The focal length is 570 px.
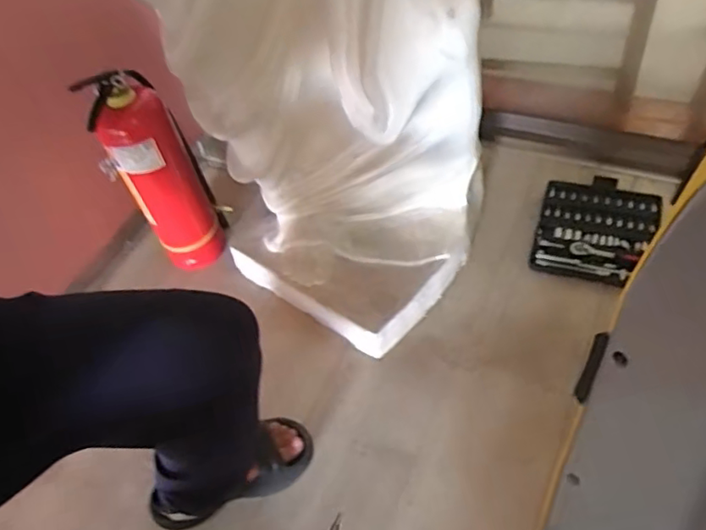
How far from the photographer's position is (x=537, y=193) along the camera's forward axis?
1.210 metres

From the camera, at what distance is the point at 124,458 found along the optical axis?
0.975m

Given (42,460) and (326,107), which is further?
(326,107)

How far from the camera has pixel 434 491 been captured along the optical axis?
35.39 inches

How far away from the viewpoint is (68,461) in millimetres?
965

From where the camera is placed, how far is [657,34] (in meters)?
1.592

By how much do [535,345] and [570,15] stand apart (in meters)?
0.966

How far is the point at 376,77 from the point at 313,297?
43.5 cm

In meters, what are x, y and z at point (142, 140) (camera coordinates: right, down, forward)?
(-0.361, -0.214, 0.985)

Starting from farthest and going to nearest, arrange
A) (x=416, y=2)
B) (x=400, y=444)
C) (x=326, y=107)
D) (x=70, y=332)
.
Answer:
1. (x=400, y=444)
2. (x=326, y=107)
3. (x=416, y=2)
4. (x=70, y=332)

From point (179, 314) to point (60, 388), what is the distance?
12.6 cm

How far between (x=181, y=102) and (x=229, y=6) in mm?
649

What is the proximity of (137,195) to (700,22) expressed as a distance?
1488 mm

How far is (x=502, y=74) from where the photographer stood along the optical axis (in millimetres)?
1395

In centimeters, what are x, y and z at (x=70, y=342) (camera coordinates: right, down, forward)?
(-26.1, 7.2, 53.1)

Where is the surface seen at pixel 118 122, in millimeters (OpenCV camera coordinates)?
(-390, -237, 956)

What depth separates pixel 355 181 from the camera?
1.012 meters

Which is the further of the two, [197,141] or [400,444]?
[197,141]

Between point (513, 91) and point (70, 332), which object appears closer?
point (70, 332)

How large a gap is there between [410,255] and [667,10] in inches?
44.15

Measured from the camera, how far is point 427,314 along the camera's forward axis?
3.545ft

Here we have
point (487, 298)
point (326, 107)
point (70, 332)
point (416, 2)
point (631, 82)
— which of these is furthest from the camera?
point (631, 82)

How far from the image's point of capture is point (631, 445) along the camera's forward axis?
0.636 meters
